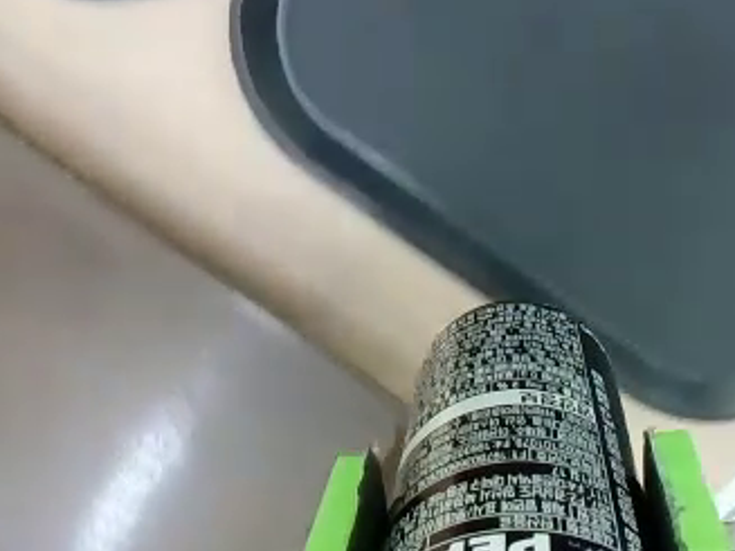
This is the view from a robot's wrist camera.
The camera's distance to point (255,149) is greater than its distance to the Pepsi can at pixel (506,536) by 7.6 inches.
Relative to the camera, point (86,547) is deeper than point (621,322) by 3.6 inches.
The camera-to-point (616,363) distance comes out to 11.8 inches.
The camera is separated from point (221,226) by 12.2 inches.
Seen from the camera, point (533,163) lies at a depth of 11.0 inches.
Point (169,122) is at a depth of 11.8 inches.
